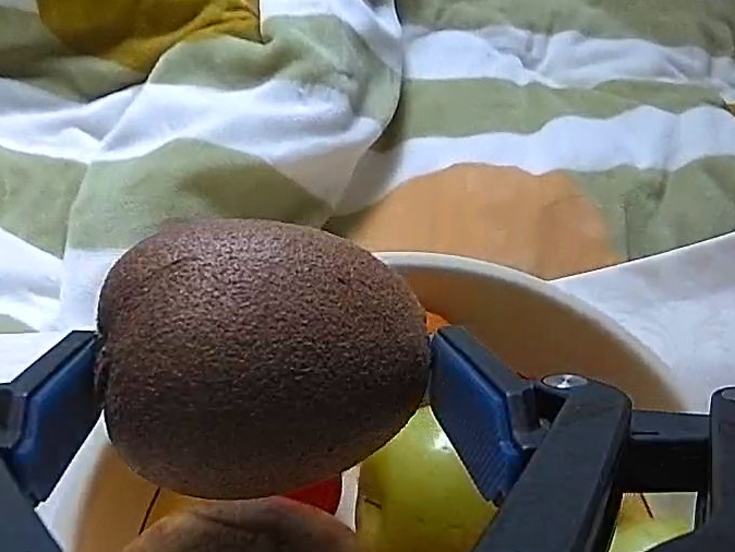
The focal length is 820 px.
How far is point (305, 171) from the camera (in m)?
0.456
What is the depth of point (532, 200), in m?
0.478
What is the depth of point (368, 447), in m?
0.126
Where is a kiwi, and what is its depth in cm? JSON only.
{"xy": [265, 356], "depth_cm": 11.6}
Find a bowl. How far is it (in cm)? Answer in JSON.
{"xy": [526, 322], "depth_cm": 23.4}
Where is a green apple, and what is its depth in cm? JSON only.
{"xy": [422, 514], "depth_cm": 17.3}
